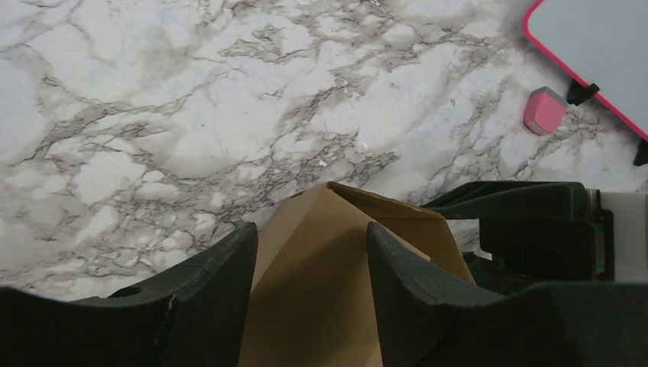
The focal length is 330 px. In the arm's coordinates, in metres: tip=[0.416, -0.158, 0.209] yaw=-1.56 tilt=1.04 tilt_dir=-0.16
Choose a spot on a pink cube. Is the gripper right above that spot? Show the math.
Pink cube: at (544, 111)
Going straight down, the gripper lands at: (310, 229)
Gap right in the picture ≈ 0.343 m
Gap up in the picture ≈ 0.151 m
Picture right, in the arm's axes = (cos(yaw), sin(yaw)) = (cos(-1.56), sin(-1.56)) = (0.011, -1.000)
Picture up, in the arm's axes = (-sin(yaw), cos(yaw)) = (1.000, 0.011)
Move = gap right * picture right + gap up * picture up = 0.343 * (0.011, -1.000) + 0.151 * (1.000, 0.011) = (0.155, -0.341) m
Target = tip + move = (0.416, -0.158) + (0.155, -0.341) = (0.571, -0.499) m
Distance to move = sqrt(0.155^2 + (-0.341)^2) = 0.375 m
Lined up (within 0.02 m)? 0.375 >= 0.02, so no
